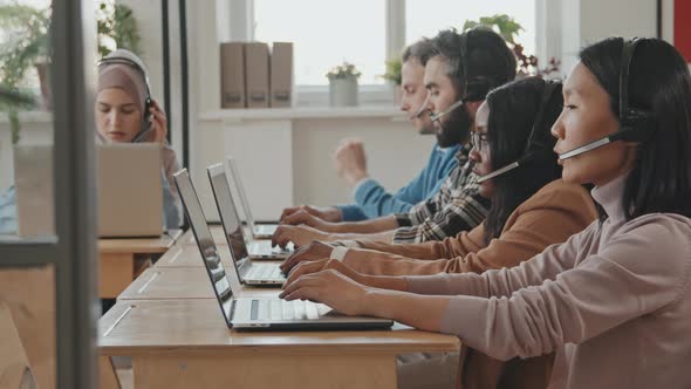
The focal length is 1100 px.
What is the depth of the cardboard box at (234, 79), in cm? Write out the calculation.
Edge pixels: (232, 41), (233, 108)
True size: about 31.9 cm
Apparent size = sqrt((233 - 232)^2 + (108 - 41)^2) = 67 px
Distance = focal length * true size / apparent size = 1100 * 31.9 / 67 = 523.7 cm
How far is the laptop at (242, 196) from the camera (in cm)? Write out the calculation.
Edge pixels: (226, 162), (272, 235)
True size: about 27.8 cm
Apparent size = sqrt((272 - 226)^2 + (235 - 162)^2) = 86 px
Distance = focal length * true size / apparent size = 1100 * 27.8 / 86 = 355.6 cm
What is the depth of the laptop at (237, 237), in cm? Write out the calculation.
Edge pixels: (222, 163), (259, 286)
True size: about 29.5 cm
Apparent size = sqrt((259 - 222)^2 + (286 - 163)^2) = 128 px
Distance = focal length * true size / apparent size = 1100 * 29.5 / 128 = 253.5 cm
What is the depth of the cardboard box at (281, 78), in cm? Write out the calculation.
Edge pixels: (281, 42), (281, 107)
True size: about 31.1 cm
Apparent size = 107 - 42 = 65 px
Distance = focal length * true size / apparent size = 1100 * 31.1 / 65 = 526.3 cm
